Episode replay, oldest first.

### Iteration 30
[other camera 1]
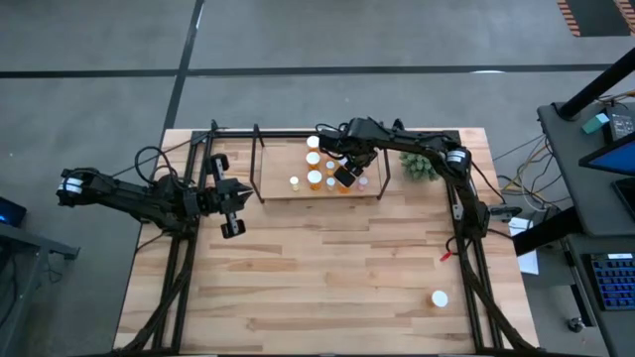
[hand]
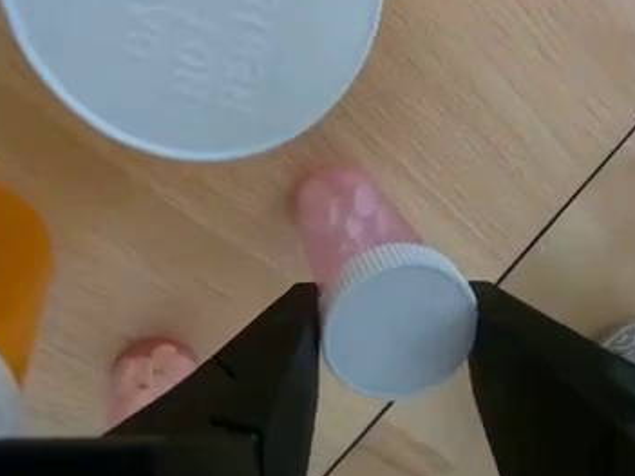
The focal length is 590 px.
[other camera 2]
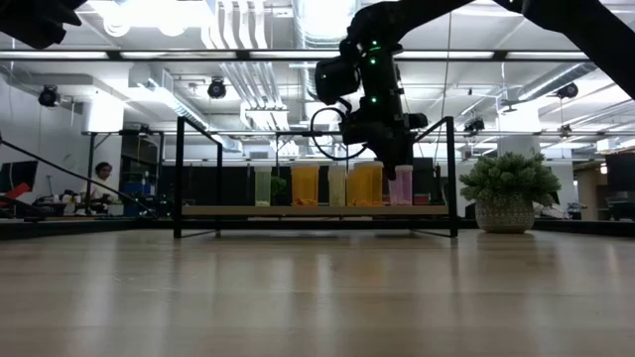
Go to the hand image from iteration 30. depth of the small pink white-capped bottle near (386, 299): 0.094 metres.
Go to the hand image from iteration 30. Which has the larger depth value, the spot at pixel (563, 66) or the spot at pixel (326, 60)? The spot at pixel (563, 66).

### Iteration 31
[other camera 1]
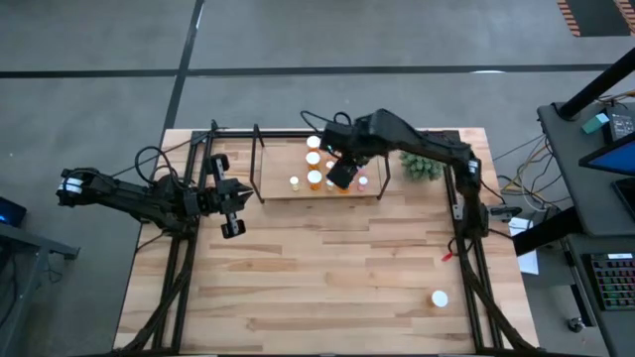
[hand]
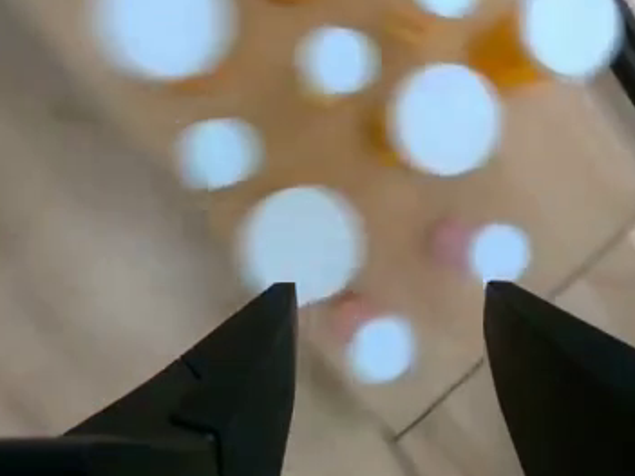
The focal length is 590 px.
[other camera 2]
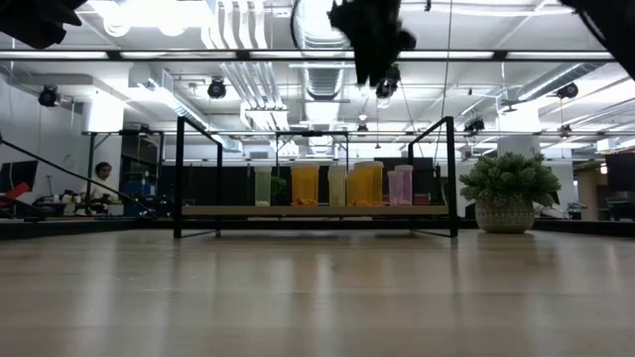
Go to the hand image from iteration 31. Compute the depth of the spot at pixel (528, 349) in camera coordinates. 0.085 metres.
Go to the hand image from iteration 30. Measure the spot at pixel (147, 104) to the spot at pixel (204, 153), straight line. 0.009 metres.
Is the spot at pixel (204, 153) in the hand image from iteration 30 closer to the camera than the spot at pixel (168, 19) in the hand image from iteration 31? Yes.
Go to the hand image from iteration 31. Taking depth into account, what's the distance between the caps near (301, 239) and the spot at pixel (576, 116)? 0.181 metres.
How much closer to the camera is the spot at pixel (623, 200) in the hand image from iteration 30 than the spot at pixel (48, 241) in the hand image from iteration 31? 0.079 metres.
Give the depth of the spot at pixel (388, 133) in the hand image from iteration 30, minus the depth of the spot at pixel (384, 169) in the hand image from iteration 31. -0.138 metres.
